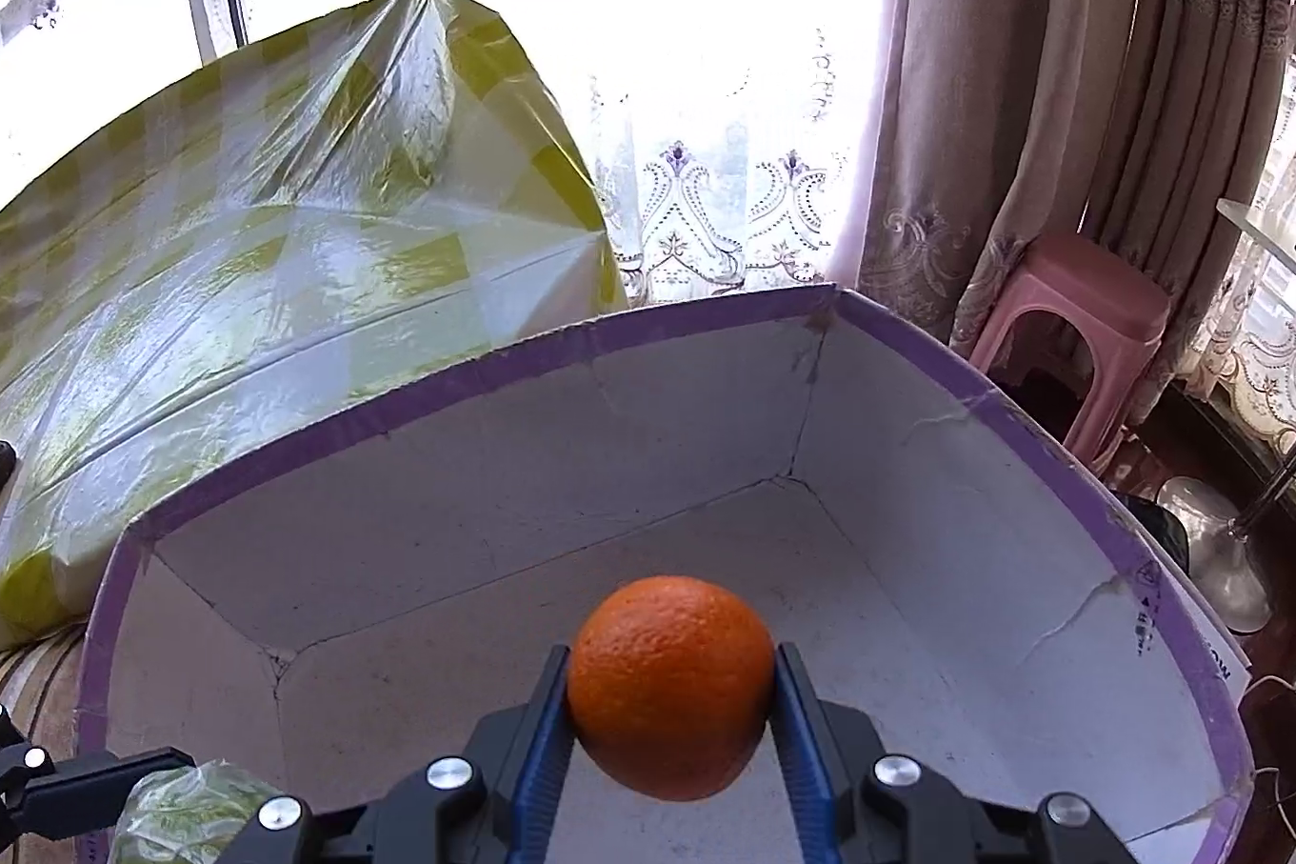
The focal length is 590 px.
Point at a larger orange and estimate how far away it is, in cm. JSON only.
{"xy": [670, 672], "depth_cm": 9.5}
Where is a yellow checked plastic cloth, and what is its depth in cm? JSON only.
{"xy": [353, 207], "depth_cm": 29.9}
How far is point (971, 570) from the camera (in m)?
0.209
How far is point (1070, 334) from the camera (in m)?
1.136
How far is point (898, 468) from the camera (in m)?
0.230
